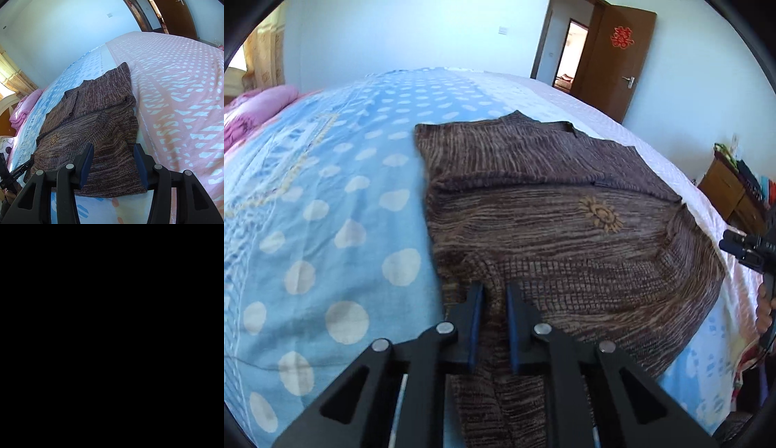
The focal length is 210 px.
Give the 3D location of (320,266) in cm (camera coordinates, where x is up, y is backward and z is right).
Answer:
(-2.3, -11.1, -12.4)

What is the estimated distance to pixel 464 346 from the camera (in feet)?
0.228

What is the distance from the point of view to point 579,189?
0.213 m

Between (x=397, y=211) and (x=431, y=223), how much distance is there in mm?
34

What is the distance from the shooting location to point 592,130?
430 millimetres

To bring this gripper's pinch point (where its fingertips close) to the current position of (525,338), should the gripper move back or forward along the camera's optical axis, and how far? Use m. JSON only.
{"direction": "back", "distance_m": 0.058}

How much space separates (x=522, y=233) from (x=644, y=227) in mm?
155

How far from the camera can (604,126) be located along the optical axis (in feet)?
1.661

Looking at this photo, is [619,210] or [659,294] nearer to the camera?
[659,294]

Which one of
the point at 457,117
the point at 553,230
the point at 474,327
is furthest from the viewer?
the point at 457,117

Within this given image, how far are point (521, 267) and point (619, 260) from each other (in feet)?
0.294

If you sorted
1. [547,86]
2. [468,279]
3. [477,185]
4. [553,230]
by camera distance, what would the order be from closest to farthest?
[468,279] < [553,230] < [477,185] < [547,86]

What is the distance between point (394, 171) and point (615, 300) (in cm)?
23.2

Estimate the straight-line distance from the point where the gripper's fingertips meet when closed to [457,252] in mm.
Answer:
34

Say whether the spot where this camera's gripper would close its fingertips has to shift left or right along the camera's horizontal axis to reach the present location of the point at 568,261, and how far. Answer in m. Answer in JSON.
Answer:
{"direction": "right", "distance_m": 0.055}

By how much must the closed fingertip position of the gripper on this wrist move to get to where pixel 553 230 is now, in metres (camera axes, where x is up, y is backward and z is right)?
(0.039, -0.034, 0.049)

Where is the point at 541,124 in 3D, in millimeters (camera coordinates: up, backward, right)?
(202, -342, 87)

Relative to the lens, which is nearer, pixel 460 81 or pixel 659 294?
pixel 659 294

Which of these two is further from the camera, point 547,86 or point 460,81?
point 547,86

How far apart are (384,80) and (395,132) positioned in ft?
2.003

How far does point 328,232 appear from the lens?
13.2 centimetres

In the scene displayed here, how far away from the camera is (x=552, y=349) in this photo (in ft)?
0.206

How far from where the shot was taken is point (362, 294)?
0.109m

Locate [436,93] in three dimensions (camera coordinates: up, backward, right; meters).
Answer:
(0.357, -0.432, -0.143)

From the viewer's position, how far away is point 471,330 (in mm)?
78

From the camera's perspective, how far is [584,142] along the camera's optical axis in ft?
1.049

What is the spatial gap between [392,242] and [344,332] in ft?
0.241
